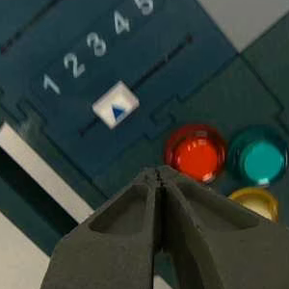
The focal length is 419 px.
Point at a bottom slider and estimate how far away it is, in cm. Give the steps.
Position in the image: (117, 105)
Opposite edges: (100, 118), (131, 91)
Size in the image = √((131 - 100)² + (118 - 91)²) = 41 px
Actual size ≈ 2.0 cm
Depth = focal length · actual size / size in the image = 419 · 2.0 / 41 = 20.4 cm
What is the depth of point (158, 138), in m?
0.213
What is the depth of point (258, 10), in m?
0.201
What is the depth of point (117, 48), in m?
0.201
